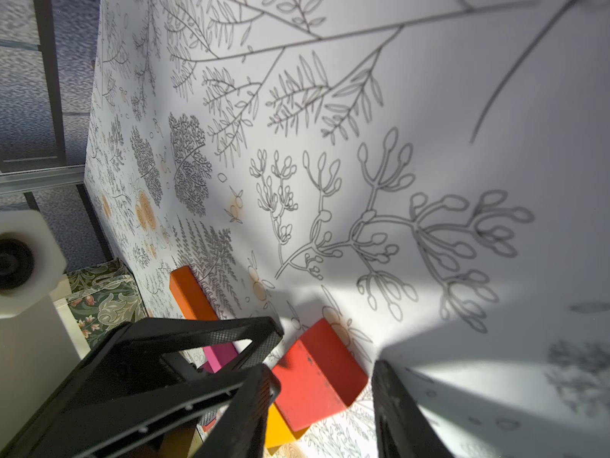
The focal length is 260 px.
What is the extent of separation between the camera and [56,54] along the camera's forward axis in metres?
0.294

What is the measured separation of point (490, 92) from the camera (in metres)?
0.049

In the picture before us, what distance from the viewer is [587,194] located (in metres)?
0.044

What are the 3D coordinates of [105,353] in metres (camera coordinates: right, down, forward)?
(-0.098, 0.057, 0.132)

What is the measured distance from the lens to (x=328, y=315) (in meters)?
0.107

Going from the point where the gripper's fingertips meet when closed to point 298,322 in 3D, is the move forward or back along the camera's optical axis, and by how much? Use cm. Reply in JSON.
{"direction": "forward", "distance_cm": 3.1}

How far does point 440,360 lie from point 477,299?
24 mm

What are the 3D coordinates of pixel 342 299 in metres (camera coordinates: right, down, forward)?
(0.015, 0.025, 0.098)

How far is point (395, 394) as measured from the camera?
7.7 cm

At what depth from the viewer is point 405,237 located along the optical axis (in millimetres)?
72

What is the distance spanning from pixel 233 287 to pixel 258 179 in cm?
8.4

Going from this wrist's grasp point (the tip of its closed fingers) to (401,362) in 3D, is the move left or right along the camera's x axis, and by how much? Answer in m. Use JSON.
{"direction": "right", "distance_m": 0.027}

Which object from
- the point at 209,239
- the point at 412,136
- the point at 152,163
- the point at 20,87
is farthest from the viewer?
the point at 20,87

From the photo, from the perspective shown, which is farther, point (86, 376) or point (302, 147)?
point (86, 376)

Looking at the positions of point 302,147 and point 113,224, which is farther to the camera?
point 113,224

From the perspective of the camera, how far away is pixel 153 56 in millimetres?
154

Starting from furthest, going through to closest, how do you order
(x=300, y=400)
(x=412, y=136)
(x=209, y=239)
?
(x=209, y=239) → (x=300, y=400) → (x=412, y=136)

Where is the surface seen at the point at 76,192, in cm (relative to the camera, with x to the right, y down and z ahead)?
(-53.8, -7.9, 63.5)

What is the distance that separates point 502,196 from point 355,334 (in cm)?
6.8

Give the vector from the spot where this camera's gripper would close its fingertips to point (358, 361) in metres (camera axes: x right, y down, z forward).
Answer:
(0.016, -0.002, 0.007)

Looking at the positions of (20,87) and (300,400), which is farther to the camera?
(20,87)

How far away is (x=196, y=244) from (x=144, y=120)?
92mm

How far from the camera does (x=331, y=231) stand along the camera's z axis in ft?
0.303

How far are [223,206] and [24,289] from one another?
8.7cm

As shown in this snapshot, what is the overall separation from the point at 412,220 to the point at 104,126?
1.150ft

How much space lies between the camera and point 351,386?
0.097 m

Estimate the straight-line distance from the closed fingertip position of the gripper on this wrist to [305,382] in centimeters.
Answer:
1.5
